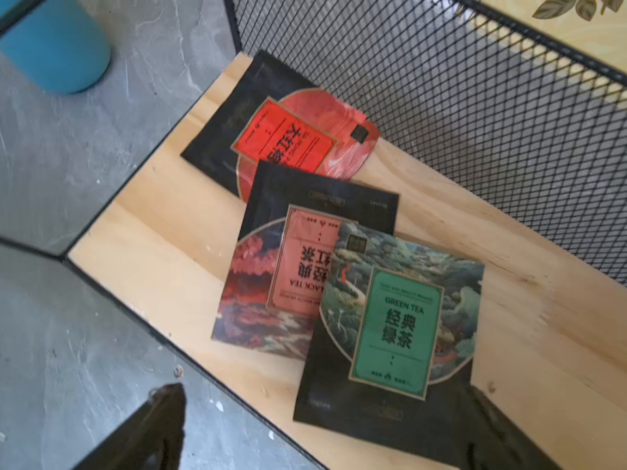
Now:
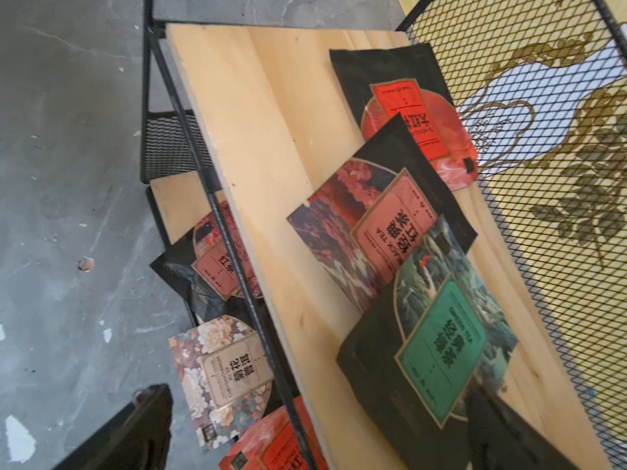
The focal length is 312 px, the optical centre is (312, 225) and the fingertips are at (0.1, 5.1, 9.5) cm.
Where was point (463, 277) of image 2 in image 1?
[392, 256]
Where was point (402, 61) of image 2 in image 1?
[246, 94]
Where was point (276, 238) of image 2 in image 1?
[216, 350]
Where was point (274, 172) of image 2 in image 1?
[191, 298]
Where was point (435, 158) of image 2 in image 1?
[319, 163]
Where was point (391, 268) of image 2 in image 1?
[318, 303]
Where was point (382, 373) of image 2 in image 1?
[344, 396]
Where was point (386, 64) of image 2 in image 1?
[233, 114]
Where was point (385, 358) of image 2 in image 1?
[341, 383]
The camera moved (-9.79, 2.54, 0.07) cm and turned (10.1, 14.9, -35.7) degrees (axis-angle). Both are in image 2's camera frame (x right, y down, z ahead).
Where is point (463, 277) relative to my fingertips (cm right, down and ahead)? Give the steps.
Same point in image 1: (392, 256)
Lens distortion: small
Without the rotation = (392, 256) rotated by (-10.1, -14.9, 35.7) degrees = (265, 326)
Parallax in x = 265 - 463 = -198 px
Pixels from centre = 265 - 312 = -47 px
Depth = (focal length * move right - pixels from centre * move ahead) / parallax = (312 * (-9.79) - (-47) * 0.07) / (-198) = (-3054.48 - (-3.29)) / (-198) = -3051.19 / (-198) = 15.4 cm
Right of the camera: about 7.4 cm
Down from the camera: about 2.4 cm
From the fingertips = (right, down, depth) - fingertips = (7.4, 2.4, 15.4) - (0.1, 5.1, 9.5) = (7.3, -2.7, 5.9) cm
Between the fingers? no
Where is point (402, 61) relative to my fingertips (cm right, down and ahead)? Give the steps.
Same point in image 1: (246, 94)
Lens distortion: small
Without the rotation = (246, 94) rotated by (-10.1, -14.9, 35.7) degrees = (243, 109)
Parallax in x = 243 - 402 = -159 px
Pixels from centre = 243 - 312 = -69 px
Depth = (focal length * move right - pixels from centre * move ahead) / parallax = (312 * (-9.79) - (-69) * 0.07) / (-159) = (-3054.48 - (-4.83)) / (-159) = -3049.65 / (-159) = 19.2 cm
Right of the camera: about 5.5 cm
Down from the camera: about -9.4 cm
From the fingertips = (right, down, depth) - fingertips = (5.5, -9.4, 19.2) - (0.1, 5.1, 9.5) = (5.4, -14.5, 9.7) cm
Between the fingers? no
